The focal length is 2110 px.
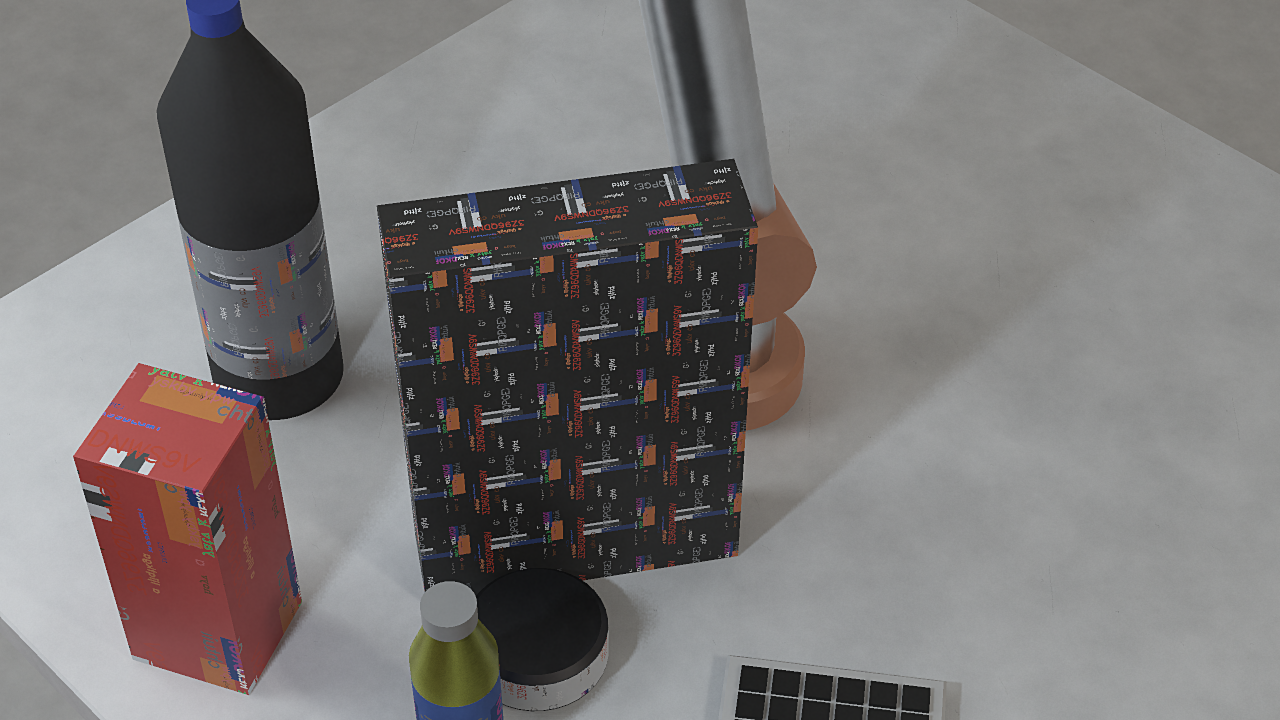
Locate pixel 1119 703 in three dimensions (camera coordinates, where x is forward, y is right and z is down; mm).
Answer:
(1246, 283, 203)

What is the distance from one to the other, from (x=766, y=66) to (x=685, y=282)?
1.827 feet

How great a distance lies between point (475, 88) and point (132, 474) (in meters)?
0.596

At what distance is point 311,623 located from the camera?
1283mm

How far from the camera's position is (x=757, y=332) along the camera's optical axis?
135.3cm

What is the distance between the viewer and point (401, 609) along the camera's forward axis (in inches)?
50.80

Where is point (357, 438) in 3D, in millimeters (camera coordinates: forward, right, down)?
(1385, -186, 52)

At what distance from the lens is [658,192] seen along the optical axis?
1.132 m

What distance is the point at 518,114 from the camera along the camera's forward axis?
1.611m

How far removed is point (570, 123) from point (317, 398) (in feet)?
1.089

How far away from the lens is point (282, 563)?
1.245 m

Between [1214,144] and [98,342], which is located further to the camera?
[1214,144]

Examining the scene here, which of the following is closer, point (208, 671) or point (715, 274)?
point (715, 274)

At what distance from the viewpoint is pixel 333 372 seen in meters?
1.402

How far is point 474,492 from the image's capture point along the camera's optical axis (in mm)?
1224

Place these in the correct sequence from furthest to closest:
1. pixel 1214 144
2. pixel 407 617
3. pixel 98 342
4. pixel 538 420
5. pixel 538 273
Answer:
pixel 1214 144 > pixel 98 342 > pixel 407 617 > pixel 538 420 > pixel 538 273

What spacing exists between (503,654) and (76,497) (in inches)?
12.55
